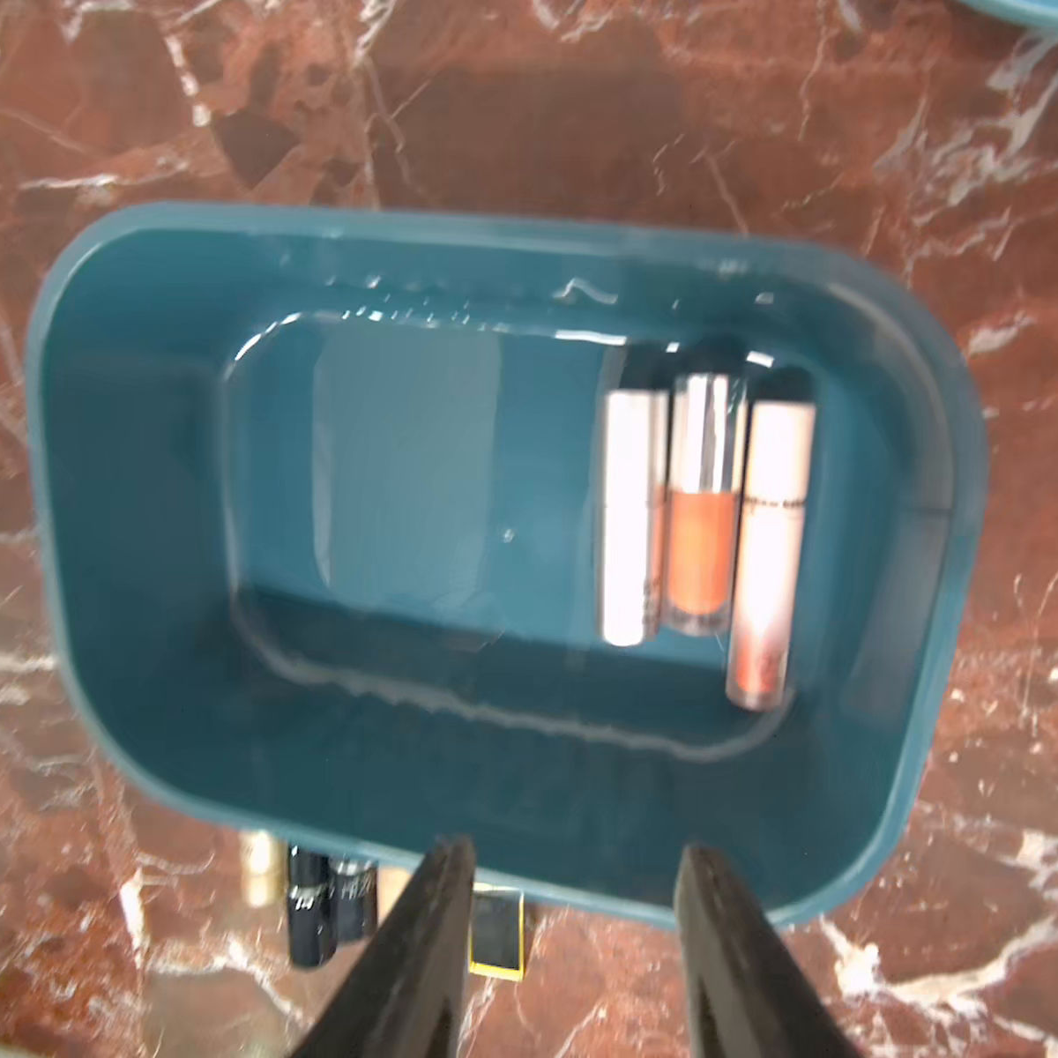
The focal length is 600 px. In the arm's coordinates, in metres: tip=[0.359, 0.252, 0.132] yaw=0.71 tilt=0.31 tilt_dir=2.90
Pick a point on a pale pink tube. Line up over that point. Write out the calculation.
Pale pink tube: pixel (780, 428)
Going straight down, the gripper lands at: (635, 628)
Gap right in the image ≈ 0.042 m
Gap up in the image ≈ 0.061 m
Image right, in the arm's axes = (cos(yaw), sin(yaw)) = (cos(0.71), sin(0.71)) = (0.758, 0.652)
Image up, in the arm's axes = (-sin(yaw), cos(yaw)) = (-0.652, 0.758)
Move = gap right × image right + gap up × image up = 0.042 × (0.758, 0.652) + 0.061 × (-0.652, 0.758) = (-0.008, 0.074) m
Target = tip + move = (0.359, 0.252) + (-0.008, 0.074) = (0.351, 0.326) m
Distance to move = √((-0.008)² + 0.074²) = 0.074 m
Already lined up (within 0.02 m)? 0.074 ≥ 0.02, so no
